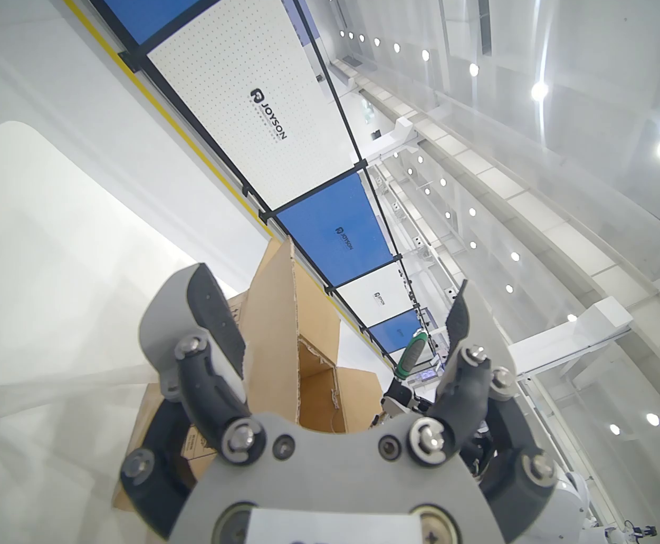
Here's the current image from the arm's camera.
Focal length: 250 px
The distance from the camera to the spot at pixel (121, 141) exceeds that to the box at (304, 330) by 0.8 metres.
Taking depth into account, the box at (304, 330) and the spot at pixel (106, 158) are 1.4 metres apart.
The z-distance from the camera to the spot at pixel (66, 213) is 0.3 metres.
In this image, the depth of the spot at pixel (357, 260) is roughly 3.2 metres.
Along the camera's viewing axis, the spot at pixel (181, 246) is 1.4 metres out.
